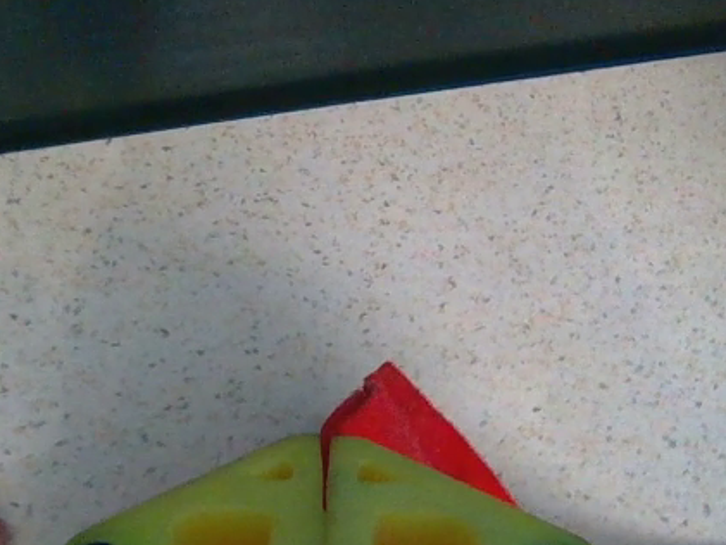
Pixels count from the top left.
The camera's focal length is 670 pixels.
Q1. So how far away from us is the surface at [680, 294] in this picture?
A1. roughly 37.9 cm

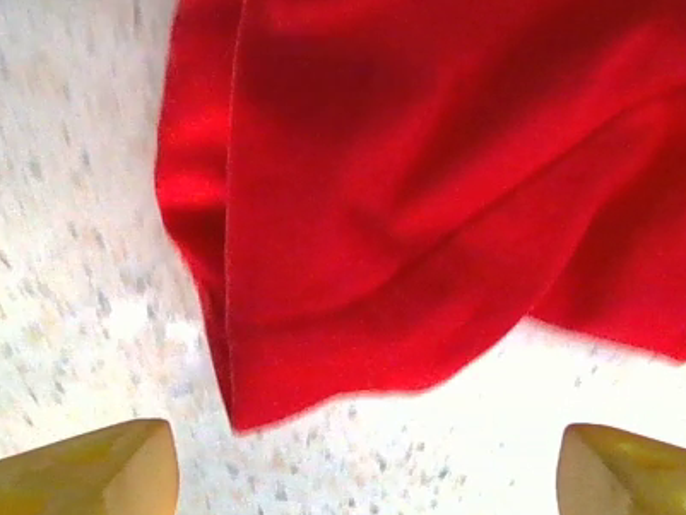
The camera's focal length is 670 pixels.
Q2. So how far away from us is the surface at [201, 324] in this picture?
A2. roughly 19.5 cm

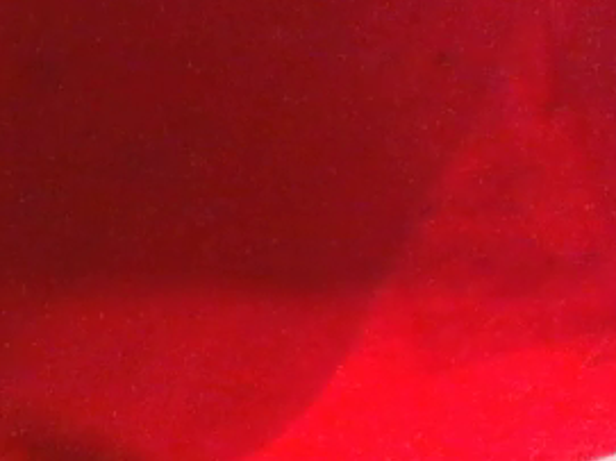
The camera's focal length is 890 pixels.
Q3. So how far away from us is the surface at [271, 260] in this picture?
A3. roughly 13.6 cm

